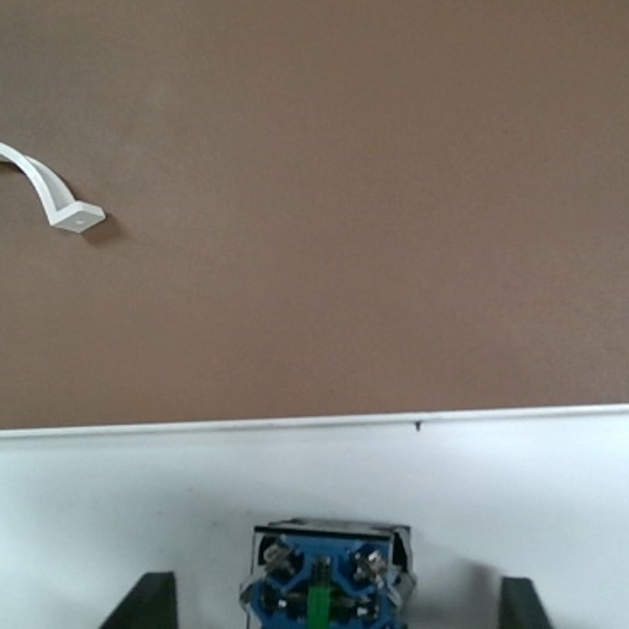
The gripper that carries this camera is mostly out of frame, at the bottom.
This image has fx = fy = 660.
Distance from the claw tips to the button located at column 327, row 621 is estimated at 1.7 cm.
